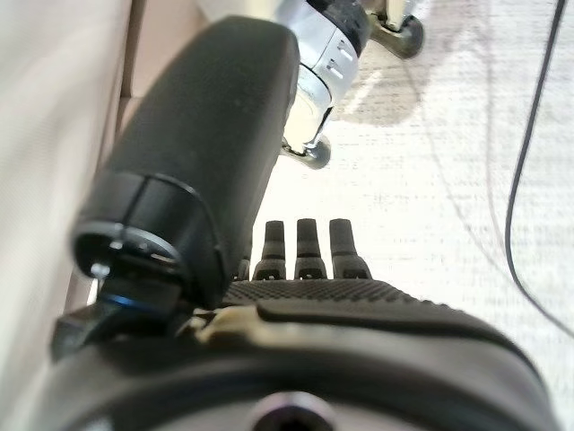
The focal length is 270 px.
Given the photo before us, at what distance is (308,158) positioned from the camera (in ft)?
1.839

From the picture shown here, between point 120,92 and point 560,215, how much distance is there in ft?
2.606

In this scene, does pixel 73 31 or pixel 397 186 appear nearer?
pixel 73 31

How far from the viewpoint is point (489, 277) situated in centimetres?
51.7

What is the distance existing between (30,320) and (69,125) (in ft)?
0.800

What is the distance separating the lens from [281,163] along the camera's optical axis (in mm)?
599

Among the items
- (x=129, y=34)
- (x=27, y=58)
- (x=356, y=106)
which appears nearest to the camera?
(x=27, y=58)

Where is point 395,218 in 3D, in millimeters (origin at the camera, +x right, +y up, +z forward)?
(265, -10, 551)

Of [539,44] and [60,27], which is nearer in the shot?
[60,27]

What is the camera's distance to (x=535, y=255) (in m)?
0.501

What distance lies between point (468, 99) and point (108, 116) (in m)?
0.641

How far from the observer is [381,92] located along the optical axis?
561 mm

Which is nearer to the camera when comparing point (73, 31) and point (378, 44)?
point (73, 31)

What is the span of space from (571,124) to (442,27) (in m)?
0.302

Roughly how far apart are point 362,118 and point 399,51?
142mm

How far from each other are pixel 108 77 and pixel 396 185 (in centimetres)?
53.2

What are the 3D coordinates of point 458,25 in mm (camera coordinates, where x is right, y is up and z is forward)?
(384, 373, 533)

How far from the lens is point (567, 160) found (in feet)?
1.612

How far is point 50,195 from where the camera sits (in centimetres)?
33.4

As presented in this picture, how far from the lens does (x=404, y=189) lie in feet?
1.800

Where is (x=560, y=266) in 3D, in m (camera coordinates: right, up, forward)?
(0.545, -0.097, 0.492)

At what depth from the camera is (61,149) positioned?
337 millimetres

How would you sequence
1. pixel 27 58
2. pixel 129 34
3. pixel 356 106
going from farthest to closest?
pixel 356 106, pixel 129 34, pixel 27 58
